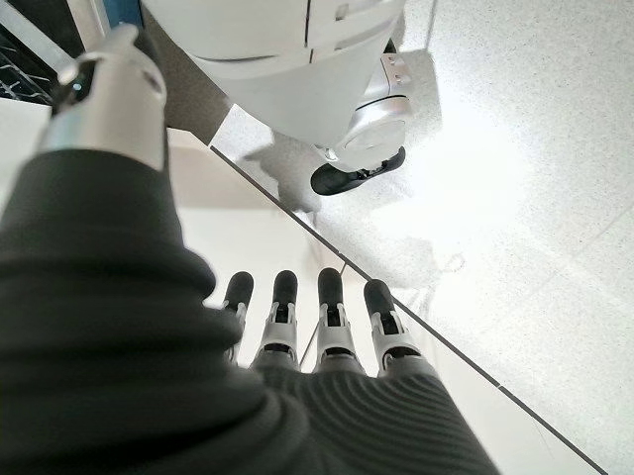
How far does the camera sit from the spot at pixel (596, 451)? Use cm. Somewhere near 60.3 cm.
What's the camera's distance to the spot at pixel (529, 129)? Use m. Looks like 0.541 m.
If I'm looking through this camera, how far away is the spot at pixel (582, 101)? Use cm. Approximately 52.0 cm.
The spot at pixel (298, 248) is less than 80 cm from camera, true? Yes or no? yes
